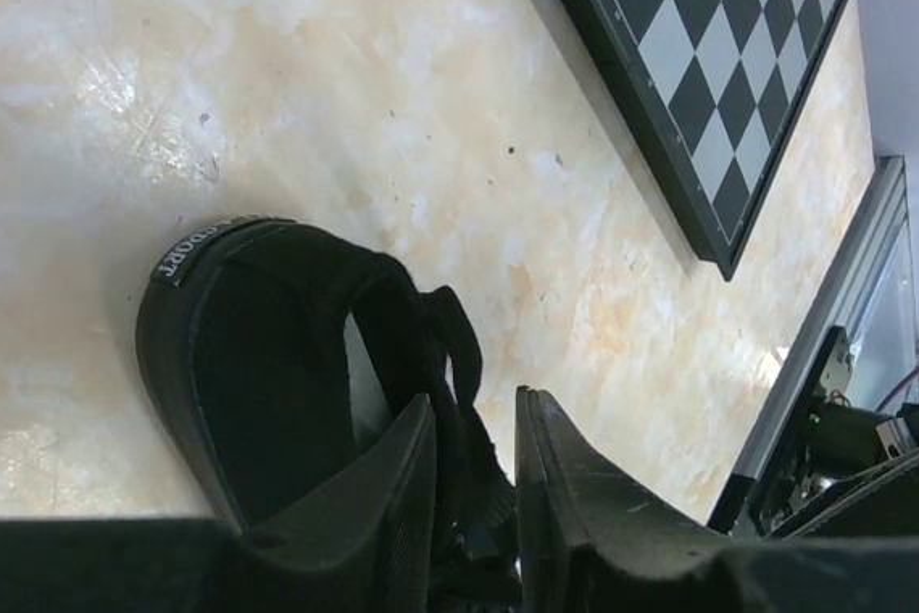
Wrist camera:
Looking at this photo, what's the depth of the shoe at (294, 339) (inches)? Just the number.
6.2
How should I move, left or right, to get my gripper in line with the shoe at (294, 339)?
left
